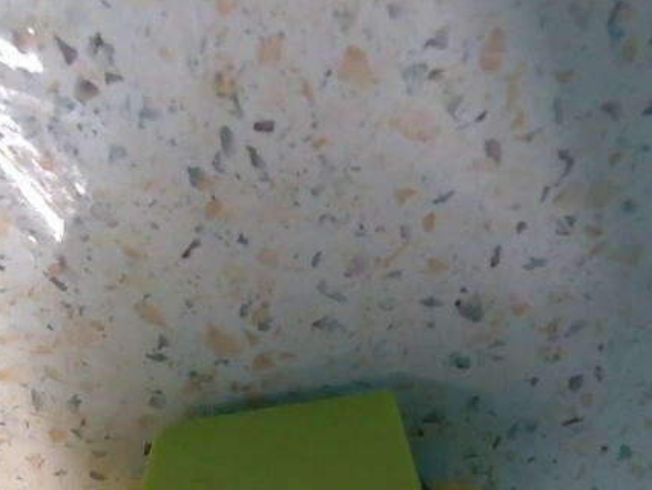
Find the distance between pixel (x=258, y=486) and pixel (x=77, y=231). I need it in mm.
37 millimeters.
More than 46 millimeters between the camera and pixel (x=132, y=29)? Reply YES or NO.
YES.
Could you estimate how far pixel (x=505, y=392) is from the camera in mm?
85 millimeters.
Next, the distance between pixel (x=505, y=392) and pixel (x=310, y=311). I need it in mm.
31 millimeters.
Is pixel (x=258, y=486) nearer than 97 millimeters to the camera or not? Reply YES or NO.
YES.
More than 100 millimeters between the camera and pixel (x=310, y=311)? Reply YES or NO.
NO.
